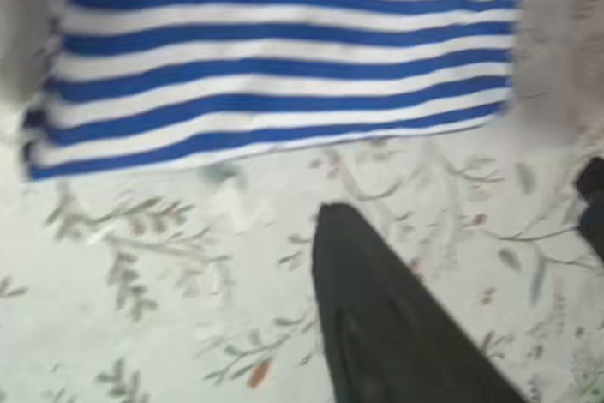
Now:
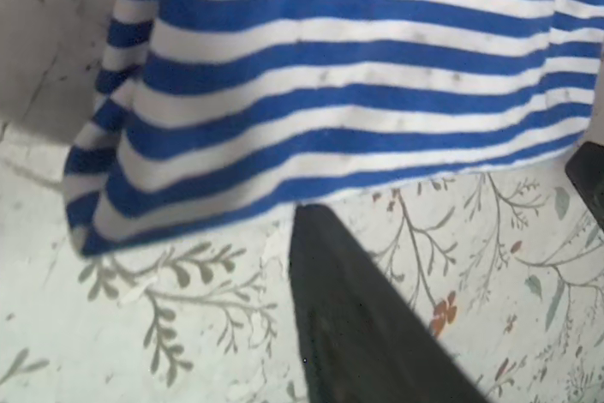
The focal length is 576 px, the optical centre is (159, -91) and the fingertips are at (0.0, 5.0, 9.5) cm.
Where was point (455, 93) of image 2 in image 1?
[349, 62]
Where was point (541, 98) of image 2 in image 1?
[452, 70]
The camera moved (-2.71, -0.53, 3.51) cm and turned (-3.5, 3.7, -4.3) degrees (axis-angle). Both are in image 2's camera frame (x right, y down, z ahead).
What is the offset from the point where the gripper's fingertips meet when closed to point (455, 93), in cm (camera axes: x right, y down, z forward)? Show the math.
In image 1: (349, 62)
Lens distortion: small
With the camera's turn undone = (349, 62) rotated by (3.5, -3.7, 4.3) degrees = (296, 34)
Shift in x = 296 - 455 = -159 px
Pixels from centre = 296 - 159 = 137 px
Depth = (focal length * move right - pixels from centre * move ahead) / shift = (576 * (-2.71) - 137 * 3.51) / (-159) = (-1560.96 - 480.87) / (-159) = -2041.83 / (-159) = 12.8 cm
Right of the camera: about 6.6 cm
Down from the camera: about 3.8 cm
Offset = (right, down, depth) - fingertips = (6.6, 3.8, 12.8) - (0.0, 5.0, 9.5) = (6.6, -1.2, 3.3) cm
Between the fingers? no
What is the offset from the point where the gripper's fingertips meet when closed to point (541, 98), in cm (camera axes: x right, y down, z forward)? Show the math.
In image 1: (452, 70)
Lens distortion: small
With the camera's turn undone = (452, 70) rotated by (3.5, -3.7, 4.3) degrees = (392, 48)
Shift in x = 392 - 541 = -149 px
Pixels from centre = 392 - 159 = 233 px
Depth = (focal length * move right - pixels from centre * move ahead) / shift = (576 * (-2.71) - 233 * 3.51) / (-149) = (-1560.96 - 817.83) / (-149) = -2378.79 / (-149) = 16.0 cm
Right of the camera: about 10.7 cm
Down from the camera: about 4.9 cm
Offset = (right, down, depth) - fingertips = (10.7, 4.9, 16.0) - (0.0, 5.0, 9.5) = (10.7, -0.1, 6.5) cm
Between the fingers? no
